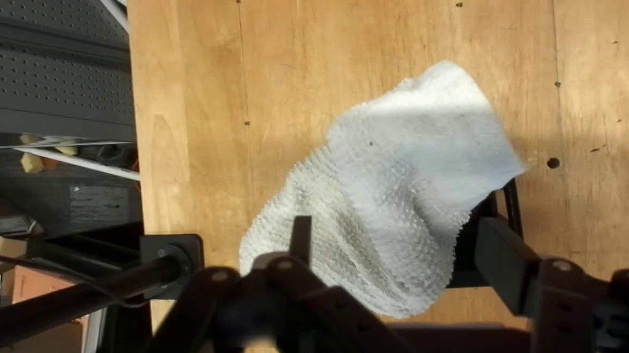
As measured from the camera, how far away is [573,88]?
1.132 ft

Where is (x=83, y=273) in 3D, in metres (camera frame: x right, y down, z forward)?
(-0.619, 0.261, 1.068)

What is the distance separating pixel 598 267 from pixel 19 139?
6.746ft

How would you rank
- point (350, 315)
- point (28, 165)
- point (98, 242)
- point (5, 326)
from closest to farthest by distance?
point (350, 315), point (5, 326), point (98, 242), point (28, 165)

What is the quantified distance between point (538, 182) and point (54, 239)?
1.288 m

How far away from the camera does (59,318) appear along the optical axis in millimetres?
326

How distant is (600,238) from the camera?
340mm

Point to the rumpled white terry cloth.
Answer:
[386, 200]

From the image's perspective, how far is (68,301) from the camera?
33.5 cm

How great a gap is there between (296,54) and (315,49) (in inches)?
0.85

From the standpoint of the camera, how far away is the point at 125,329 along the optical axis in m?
1.097

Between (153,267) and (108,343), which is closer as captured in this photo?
(153,267)

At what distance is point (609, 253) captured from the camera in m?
0.338

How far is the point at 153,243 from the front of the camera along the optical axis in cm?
48.3

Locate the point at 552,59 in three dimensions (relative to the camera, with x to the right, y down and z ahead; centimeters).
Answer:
(21.3, -10.5, 35.0)

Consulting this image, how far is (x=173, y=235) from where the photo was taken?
47.6 centimetres

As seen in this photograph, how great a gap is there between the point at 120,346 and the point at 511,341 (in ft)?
4.033

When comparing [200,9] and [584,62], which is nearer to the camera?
[584,62]
